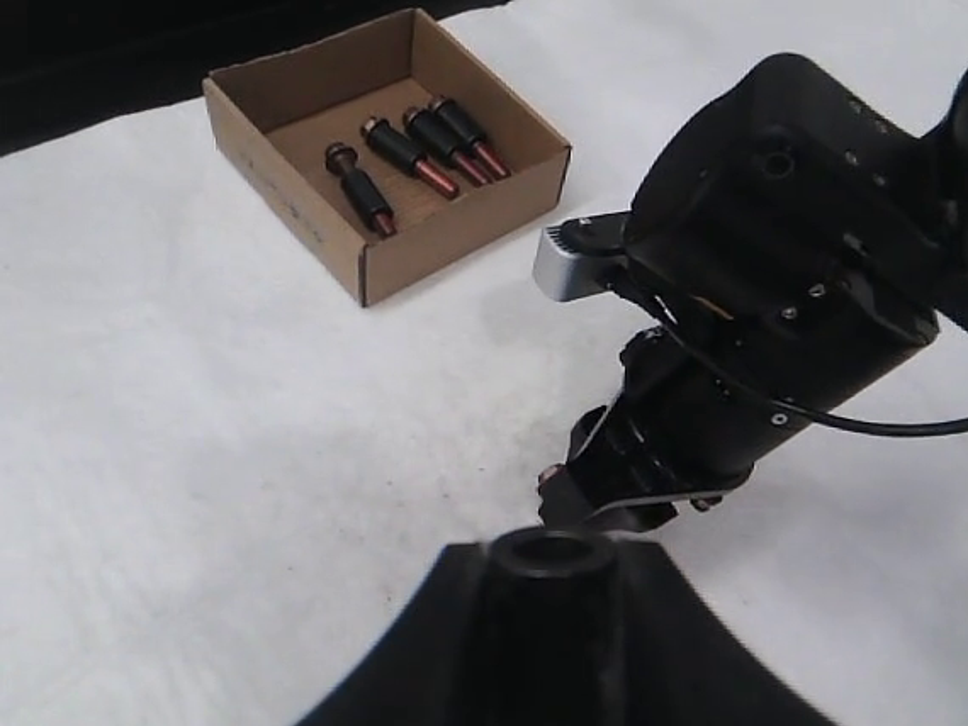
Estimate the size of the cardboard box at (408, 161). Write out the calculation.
Actual span ~ 16.4 cm
Opposite edges: (306, 46), (481, 245)
Apparent span = sqrt((481 - 306)**2 + (245 - 46)**2) = 265 px
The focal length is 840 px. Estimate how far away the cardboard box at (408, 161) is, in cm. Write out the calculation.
Depth = focal length * actual span / apparent span = 840 * 16.4 / 265 = 52.0 cm
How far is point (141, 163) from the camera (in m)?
0.49
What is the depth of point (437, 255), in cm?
47.0
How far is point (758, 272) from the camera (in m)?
0.25
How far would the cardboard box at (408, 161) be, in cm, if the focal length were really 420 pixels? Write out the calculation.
Depth = focal length * actual span / apparent span = 420 * 16.4 / 265 = 26.0 cm
